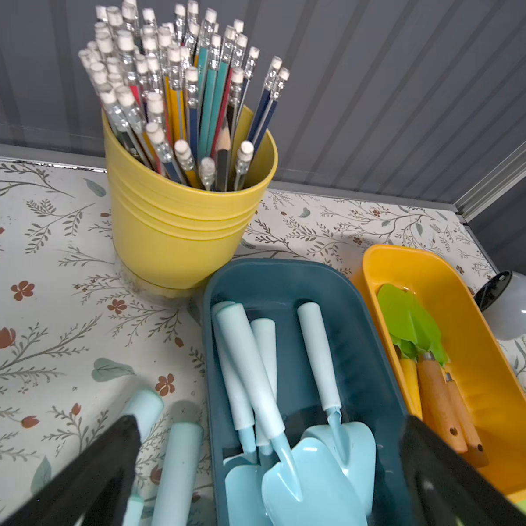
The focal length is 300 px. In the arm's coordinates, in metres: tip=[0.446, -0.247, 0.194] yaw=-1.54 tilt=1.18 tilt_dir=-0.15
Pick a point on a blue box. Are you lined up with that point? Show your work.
Blue box: at (284, 278)
Spot straight below the gripper: (184, 475)
Error right in the picture ≈ 0.072 m
Error up in the picture ≈ 0.160 m
Picture right, in the arm's axes = (cos(yaw), sin(yaw)) = (cos(-1.54), sin(-1.54)) = (0.031, -1.000)
Picture up, in the arm's axes = (-sin(yaw), cos(yaw)) = (1.000, 0.031)
Move = error right × picture right + error up × picture up = 0.072 × (0.031, -1.000) + 0.160 × (1.000, 0.031) = (0.162, -0.067) m
Target = tip + move = (0.446, -0.247) + (0.162, -0.067) = (0.608, -0.314) m
Length of the move = √(0.162² + (-0.067)²) = 0.175 m
Lined up (within 0.02 m)? 0.175 ≥ 0.02, so no
